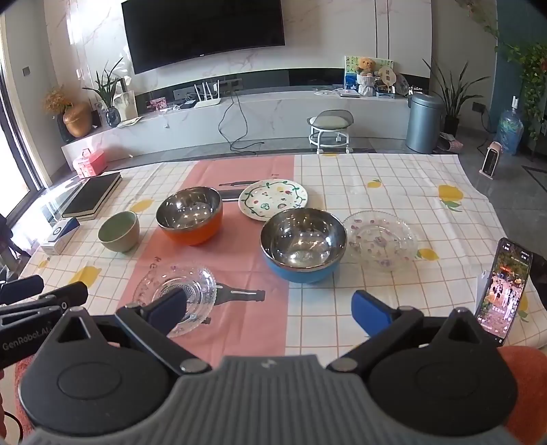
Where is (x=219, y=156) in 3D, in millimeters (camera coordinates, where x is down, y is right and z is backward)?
(-515, -353, -1720)

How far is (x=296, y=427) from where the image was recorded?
0.03m

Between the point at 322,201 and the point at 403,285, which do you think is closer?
the point at 403,285

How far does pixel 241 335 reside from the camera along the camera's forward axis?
1.107 feet

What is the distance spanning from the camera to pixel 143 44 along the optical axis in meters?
1.43

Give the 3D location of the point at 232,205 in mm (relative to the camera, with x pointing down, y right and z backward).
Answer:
(-55, -83, -560)

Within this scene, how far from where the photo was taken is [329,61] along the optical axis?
1592 mm

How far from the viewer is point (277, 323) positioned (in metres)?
0.35

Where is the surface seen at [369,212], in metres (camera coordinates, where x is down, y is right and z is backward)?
(-0.036, 0.201, -0.492)

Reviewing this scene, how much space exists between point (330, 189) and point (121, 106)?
7.085 ft

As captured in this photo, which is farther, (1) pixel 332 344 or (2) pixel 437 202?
(2) pixel 437 202

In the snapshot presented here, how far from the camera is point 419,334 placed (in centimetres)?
7.3

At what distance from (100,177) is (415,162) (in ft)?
3.32

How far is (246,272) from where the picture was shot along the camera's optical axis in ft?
1.38

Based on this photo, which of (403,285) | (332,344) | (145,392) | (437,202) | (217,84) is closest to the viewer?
(145,392)

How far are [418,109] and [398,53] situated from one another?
0.57 m

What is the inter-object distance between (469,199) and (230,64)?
1.86 meters

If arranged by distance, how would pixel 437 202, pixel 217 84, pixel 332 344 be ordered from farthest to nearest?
pixel 217 84 → pixel 437 202 → pixel 332 344

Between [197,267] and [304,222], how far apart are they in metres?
0.20

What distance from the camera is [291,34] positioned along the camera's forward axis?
4.811 feet

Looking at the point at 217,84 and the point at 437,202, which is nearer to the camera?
the point at 437,202

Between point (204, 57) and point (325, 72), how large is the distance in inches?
37.27

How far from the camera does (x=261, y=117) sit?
1.71 meters
